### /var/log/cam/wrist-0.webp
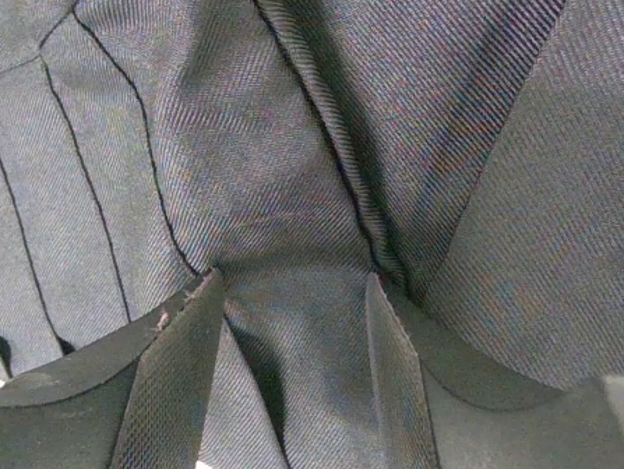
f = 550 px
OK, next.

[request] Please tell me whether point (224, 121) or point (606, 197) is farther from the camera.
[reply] Point (224, 121).
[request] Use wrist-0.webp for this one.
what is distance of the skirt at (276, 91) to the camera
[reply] About 134 millimeters.
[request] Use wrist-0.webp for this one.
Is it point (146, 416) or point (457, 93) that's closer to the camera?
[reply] Point (146, 416).
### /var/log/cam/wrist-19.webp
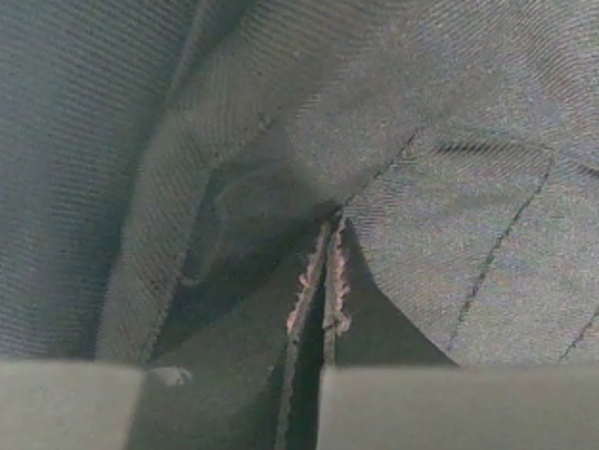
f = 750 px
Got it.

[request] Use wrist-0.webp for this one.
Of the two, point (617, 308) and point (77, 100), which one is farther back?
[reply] Point (77, 100).
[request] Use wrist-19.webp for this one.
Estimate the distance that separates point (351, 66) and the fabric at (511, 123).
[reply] About 43 millimeters.
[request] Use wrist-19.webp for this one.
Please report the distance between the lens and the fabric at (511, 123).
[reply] About 138 millimeters.
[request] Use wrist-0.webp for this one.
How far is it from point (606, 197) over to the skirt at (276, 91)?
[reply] About 79 millimeters.
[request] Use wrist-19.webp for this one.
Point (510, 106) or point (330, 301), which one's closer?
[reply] Point (330, 301).
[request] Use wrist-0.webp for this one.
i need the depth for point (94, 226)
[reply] About 186 millimeters.
